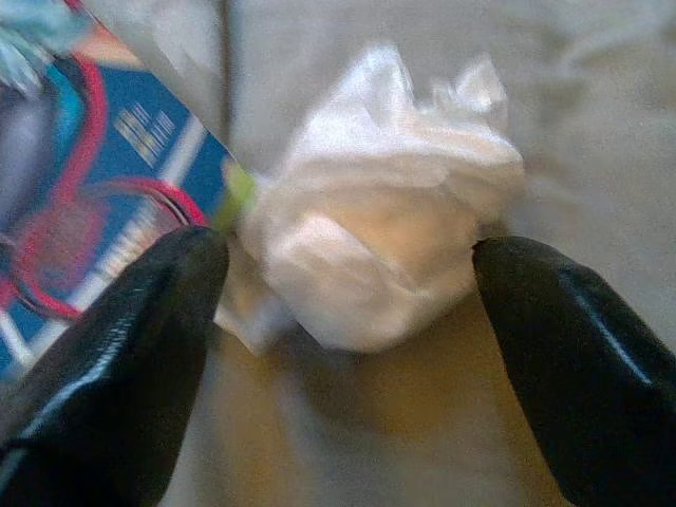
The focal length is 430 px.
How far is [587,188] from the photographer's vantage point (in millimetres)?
128

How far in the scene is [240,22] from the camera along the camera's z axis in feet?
0.515

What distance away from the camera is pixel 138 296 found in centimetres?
6.4

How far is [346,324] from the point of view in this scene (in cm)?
9.2

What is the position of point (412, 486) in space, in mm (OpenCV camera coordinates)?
(16, 50, 92)

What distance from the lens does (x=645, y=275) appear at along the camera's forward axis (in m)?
0.114

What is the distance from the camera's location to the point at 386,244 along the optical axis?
92 millimetres

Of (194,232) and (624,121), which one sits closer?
(194,232)

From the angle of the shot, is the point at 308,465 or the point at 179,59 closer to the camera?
the point at 308,465

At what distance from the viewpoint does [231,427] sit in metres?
0.099

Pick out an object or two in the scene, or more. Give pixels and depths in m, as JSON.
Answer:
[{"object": "comic book", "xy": [74, 158], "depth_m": 0.114}]

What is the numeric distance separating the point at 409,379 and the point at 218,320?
0.049 m

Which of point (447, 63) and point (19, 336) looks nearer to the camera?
point (19, 336)

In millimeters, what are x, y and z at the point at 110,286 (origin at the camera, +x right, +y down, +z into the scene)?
(-38, 5, 70)

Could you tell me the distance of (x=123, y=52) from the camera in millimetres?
135

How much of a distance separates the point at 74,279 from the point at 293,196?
0.186 ft

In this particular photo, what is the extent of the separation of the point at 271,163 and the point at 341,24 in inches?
2.64

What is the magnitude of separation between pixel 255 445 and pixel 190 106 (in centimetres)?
10.4
